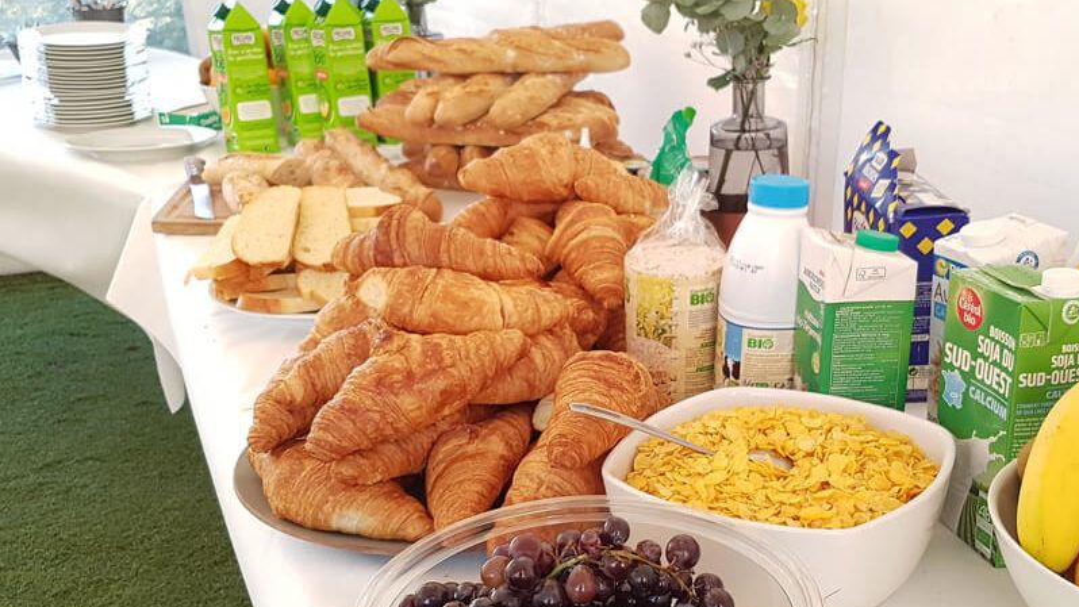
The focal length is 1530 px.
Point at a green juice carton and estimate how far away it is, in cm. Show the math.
Location: (1005, 375)
Opposite edges: (959, 534), (1035, 272)
Span in pixels = sqrt((1035 - 959)**2 + (534 - 272)**2) = 273 px
Physical span ~ 17.2 cm
Distance = focal length * physical span / span in pixels = 1530 * 17.2 / 273 = 96.4 cm
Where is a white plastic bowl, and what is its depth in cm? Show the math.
Location: (820, 550)
Opposite edges: (630, 434), (925, 545)
Span in pixels = sqrt((925 - 630)**2 + (545 - 434)**2) = 315 px
Physical span ~ 19.8 cm
Distance = focal length * physical span / span in pixels = 1530 * 19.8 / 315 = 96.2 cm
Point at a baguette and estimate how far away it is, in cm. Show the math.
Location: (488, 134)
Opposite edges: (358, 123), (615, 120)
Span in pixels = sqrt((615 - 358)**2 + (123 - 120)**2) = 257 px
Physical span ~ 32.8 cm
Distance = focal length * physical span / span in pixels = 1530 * 32.8 / 257 = 195.3 cm
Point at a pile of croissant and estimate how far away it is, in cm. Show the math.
Location: (463, 352)
Opposite edges: (296, 522), (637, 181)
Span in pixels = sqrt((637 - 296)**2 + (522 - 181)**2) = 482 px
Physical span ~ 35.9 cm
Distance = focal length * physical span / span in pixels = 1530 * 35.9 / 482 = 114.0 cm
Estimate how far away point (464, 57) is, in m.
1.988
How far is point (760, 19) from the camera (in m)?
1.442
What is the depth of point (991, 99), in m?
1.328
